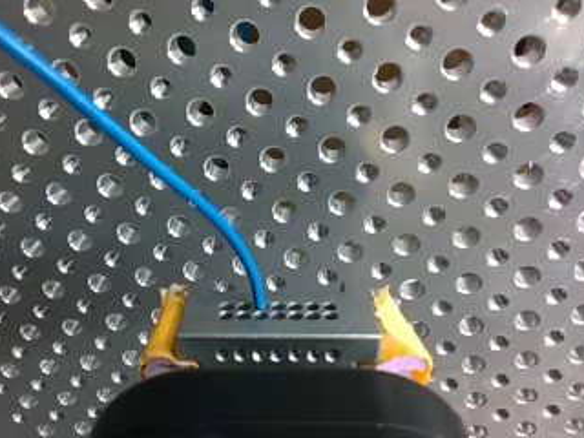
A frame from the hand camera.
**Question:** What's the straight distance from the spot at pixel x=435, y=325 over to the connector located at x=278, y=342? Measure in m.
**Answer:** Best guess: 0.123 meters.

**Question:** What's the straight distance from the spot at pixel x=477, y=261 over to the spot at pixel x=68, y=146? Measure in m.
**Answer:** Best guess: 0.150 meters.

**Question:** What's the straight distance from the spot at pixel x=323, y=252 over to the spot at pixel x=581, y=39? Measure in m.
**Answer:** Best guess: 0.103 meters.

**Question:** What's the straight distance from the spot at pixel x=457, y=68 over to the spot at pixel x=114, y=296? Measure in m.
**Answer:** Best guess: 0.152 meters.

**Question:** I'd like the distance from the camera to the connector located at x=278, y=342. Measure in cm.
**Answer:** 10.8 centimeters.

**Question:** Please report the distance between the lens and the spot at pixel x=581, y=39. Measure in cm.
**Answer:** Somewhere near 16.2 centimeters.

